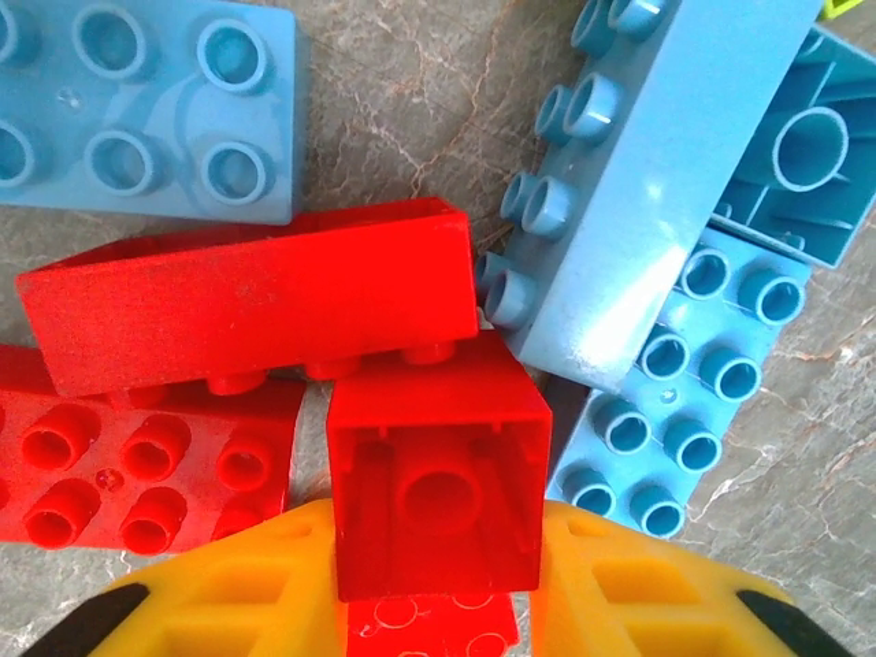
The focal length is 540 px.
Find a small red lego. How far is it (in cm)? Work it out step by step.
Pixel: (435, 479)
Opposite edges: (435, 365), (450, 594)
Span in the image = √((450 − 435)² + (594 − 365)²) = 229 px
Actual span ≈ 3.5 cm
Distance from the camera = focal length × actual span / span in the image = 540 × 3.5 / 229 = 8.3 cm
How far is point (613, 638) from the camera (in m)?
0.054
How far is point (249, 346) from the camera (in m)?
0.080
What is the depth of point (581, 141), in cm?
8.6
